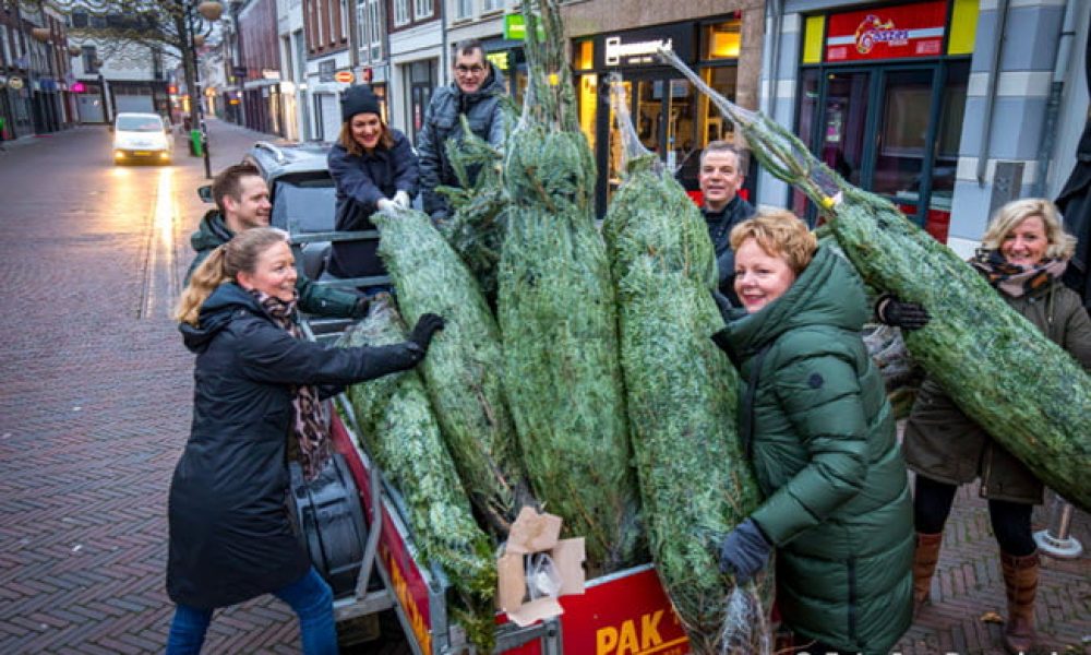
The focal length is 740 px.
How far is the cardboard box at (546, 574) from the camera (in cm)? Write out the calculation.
Edges: (529, 506), (529, 626)
Actual span ≈ 30.2 cm
Span in the image = 626 − 506 = 120 px
Depth = focal length × actual span ÷ span in the image = 740 × 30.2 ÷ 120 = 186.2 cm
